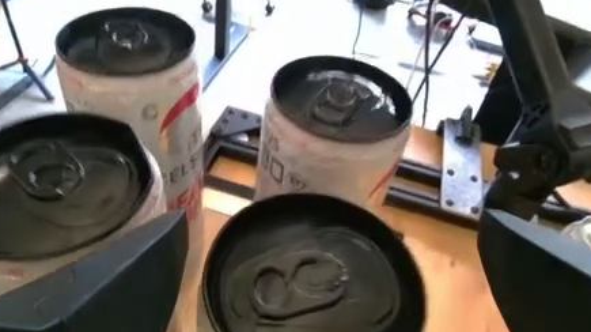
Could a small leftward step, from the camera's view, help line the gripper up with the slim white can at (49, 188)?
=> yes
Cropping away the half of the image without the slim silver can at (128, 71), which half would be kept, left or right?
=> left
